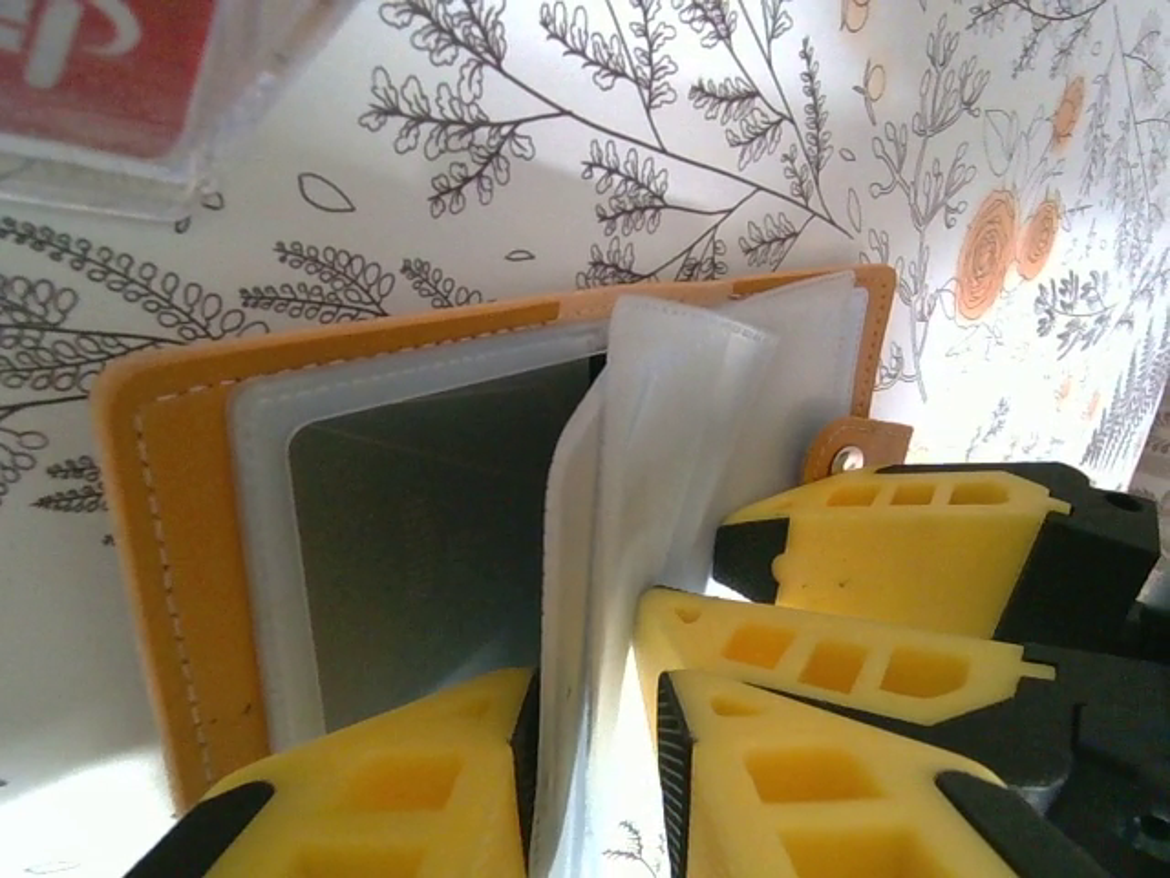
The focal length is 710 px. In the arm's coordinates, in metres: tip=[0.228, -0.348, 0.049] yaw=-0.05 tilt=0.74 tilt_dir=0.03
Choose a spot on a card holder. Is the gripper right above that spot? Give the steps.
Card holder: at (172, 406)
Going straight down, the gripper lands at: (566, 671)
Offset right in the picture ≈ -0.036 m
Offset up in the picture ≈ 0.045 m
Picture right, in the arm's axes = (cos(yaw), sin(yaw)) = (cos(-0.05), sin(-0.05)) = (0.999, -0.050)
Picture up, in the arm's axes = (-sin(yaw), cos(yaw)) = (0.050, 0.999)
Move = offset right * picture right + offset up * picture up = -0.036 * (0.999, -0.050) + 0.045 * (0.050, 0.999) = (-0.034, 0.047) m
Target = tip + move = (0.228, -0.348) + (-0.034, 0.047) = (0.194, -0.301) m
Distance to move = sqrt((-0.034)^2 + 0.047^2) = 0.058 m
Lined up (within 0.02 m)? 0.058 >= 0.02, so no
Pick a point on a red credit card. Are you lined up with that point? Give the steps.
Red credit card: at (99, 74)
Going straight down, the gripper lands at: (566, 671)
Offset right in the picture ≈ -0.036 m
Offset up in the picture ≈ 0.074 m
Picture right, in the arm's axes = (cos(yaw), sin(yaw)) = (cos(-0.05), sin(-0.05)) = (0.999, -0.050)
Picture up, in the arm's axes = (-sin(yaw), cos(yaw)) = (0.050, 0.999)
Move = offset right * picture right + offset up * picture up = -0.036 * (0.999, -0.050) + 0.074 * (0.050, 0.999) = (-0.032, 0.076) m
Target = tip + move = (0.228, -0.348) + (-0.032, 0.076) = (0.196, -0.272) m
Distance to move = sqrt((-0.032)^2 + 0.076^2) = 0.082 m
Lined up (within 0.02 m)? 0.082 >= 0.02, so no
